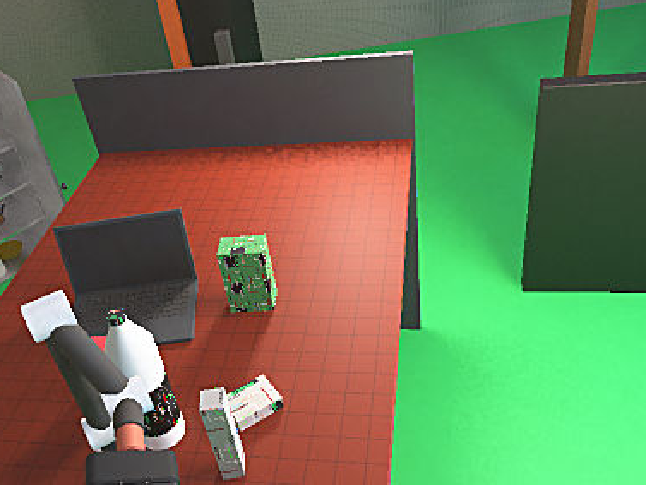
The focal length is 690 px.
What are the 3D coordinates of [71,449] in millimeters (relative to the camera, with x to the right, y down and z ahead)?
(-484, 398, 1279)

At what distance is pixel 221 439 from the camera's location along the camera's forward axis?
112.7 centimetres

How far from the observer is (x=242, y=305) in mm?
1529

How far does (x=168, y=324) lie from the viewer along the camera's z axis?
1516 mm

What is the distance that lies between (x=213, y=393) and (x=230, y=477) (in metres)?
0.188

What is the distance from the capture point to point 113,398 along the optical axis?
40.42 inches

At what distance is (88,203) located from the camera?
78.49 inches

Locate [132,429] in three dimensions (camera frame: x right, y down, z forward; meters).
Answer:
(-0.278, 0.272, 0.979)

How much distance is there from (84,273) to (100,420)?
21.51 inches

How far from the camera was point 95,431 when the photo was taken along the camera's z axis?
115.6cm

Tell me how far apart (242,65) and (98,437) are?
1.196m

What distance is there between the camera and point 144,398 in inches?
40.86

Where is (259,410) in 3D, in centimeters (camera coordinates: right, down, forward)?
(-12.0, 31.5, 127.6)

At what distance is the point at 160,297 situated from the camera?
1.594 meters

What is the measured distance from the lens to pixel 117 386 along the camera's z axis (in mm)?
1031
